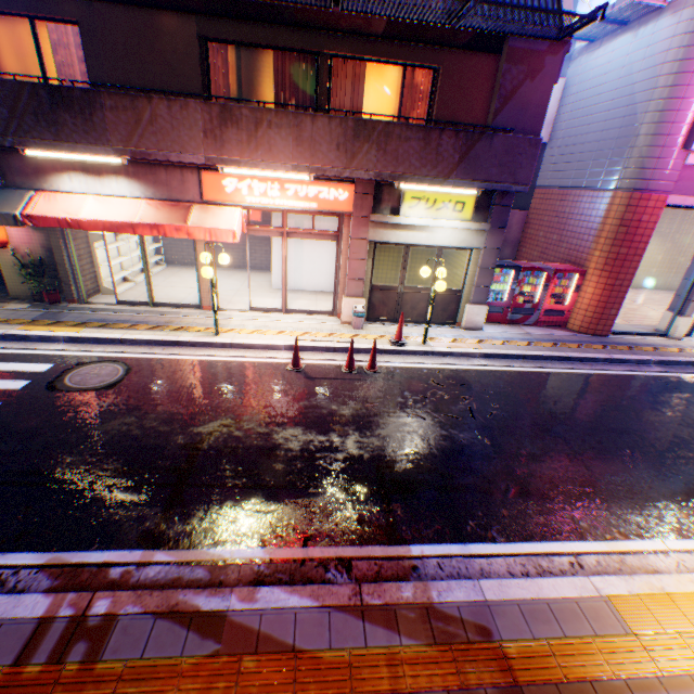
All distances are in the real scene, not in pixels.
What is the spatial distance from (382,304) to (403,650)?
8.87 metres

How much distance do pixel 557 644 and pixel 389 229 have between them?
357 inches

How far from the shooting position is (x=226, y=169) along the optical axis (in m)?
8.59

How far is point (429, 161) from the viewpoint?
332 inches

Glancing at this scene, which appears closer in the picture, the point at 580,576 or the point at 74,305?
the point at 580,576

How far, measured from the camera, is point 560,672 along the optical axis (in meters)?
3.28

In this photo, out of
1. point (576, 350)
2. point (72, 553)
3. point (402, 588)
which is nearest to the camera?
point (402, 588)

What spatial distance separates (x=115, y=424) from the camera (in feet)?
20.5

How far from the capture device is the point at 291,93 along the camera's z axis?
355 inches

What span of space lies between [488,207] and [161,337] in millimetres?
9786

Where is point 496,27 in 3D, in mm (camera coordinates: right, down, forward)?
(3132, -6708, 7289)

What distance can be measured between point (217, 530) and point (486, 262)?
32.2 ft

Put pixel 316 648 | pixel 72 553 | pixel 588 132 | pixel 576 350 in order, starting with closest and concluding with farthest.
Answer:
pixel 316 648 < pixel 72 553 < pixel 576 350 < pixel 588 132

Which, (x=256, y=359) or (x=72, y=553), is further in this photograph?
(x=256, y=359)

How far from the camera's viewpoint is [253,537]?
4.49 m

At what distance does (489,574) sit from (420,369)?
210 inches

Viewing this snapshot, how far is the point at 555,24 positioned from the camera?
7621mm

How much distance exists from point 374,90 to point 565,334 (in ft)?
31.7

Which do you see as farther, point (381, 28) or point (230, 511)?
point (381, 28)

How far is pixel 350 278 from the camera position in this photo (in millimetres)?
10453

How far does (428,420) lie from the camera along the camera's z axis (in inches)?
280

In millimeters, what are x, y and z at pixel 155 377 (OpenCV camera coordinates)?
(-4262, 688, 7727)

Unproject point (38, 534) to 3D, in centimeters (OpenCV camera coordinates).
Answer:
(-383, 232, 430)
